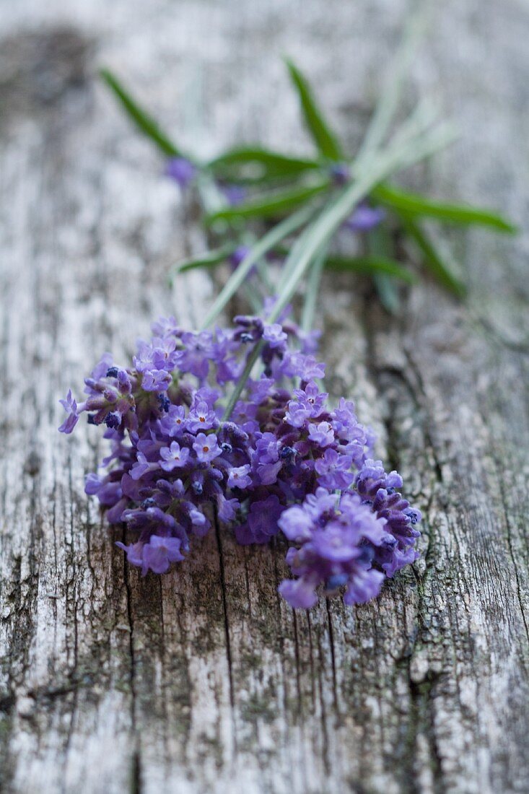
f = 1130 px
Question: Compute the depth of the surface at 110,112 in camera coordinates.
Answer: Maybe 47.5cm.

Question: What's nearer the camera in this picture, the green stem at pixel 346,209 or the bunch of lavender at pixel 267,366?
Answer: Looks like the bunch of lavender.

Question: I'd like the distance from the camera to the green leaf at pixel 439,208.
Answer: About 39.9cm from the camera.

